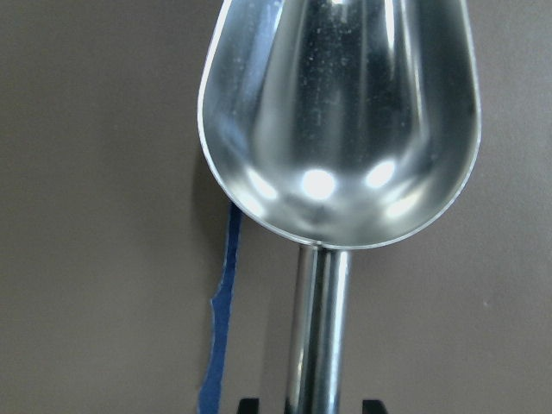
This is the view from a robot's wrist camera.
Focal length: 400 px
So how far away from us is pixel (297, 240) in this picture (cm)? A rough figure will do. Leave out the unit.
14
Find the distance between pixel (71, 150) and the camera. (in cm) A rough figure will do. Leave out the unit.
18
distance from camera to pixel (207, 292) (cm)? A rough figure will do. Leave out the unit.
18
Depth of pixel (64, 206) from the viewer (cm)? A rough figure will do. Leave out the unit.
18
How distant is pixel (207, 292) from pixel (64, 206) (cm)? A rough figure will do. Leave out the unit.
8
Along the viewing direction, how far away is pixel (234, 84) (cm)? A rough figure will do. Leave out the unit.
15
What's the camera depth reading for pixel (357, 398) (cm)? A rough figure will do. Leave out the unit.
19
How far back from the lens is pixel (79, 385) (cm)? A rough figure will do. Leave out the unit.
19
